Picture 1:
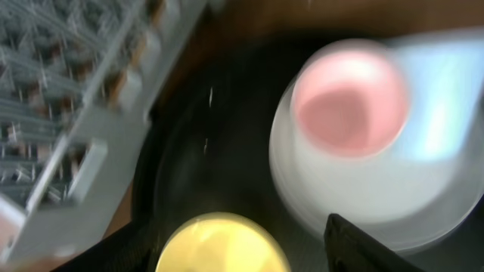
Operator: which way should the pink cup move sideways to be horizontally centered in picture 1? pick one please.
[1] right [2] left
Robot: 2
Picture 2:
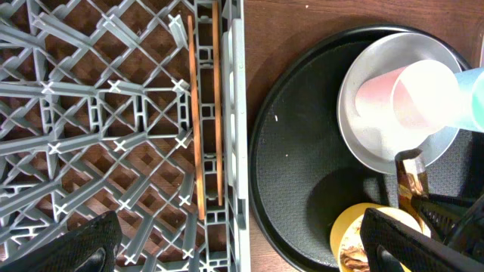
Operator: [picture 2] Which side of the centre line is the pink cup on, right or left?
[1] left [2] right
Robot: 2
